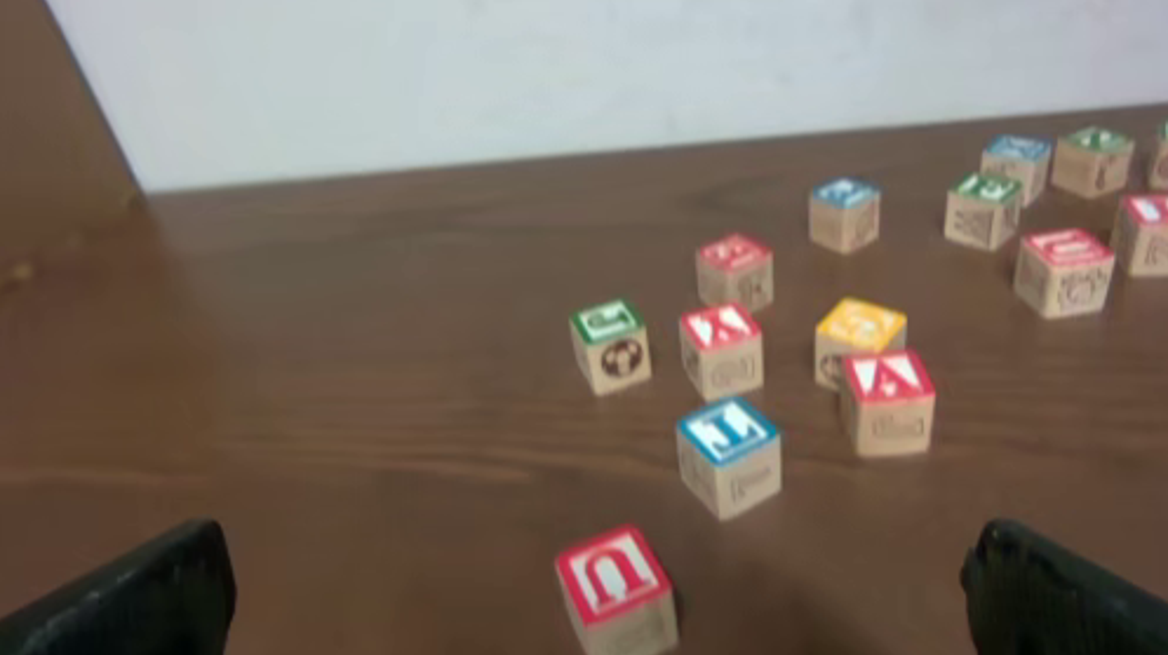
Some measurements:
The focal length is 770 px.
The block near 612,576 or the blue-faced cube near 847,200, which one's closer? Use a full sentence.
The blue-faced cube near 847,200 and the block near 612,576 differ in depth, and the closer of them is the block.
Width of the blue-faced cube near 847,200 please. Use a full sentence.
The blue-faced cube near 847,200 is roughly 38 millimetres across.
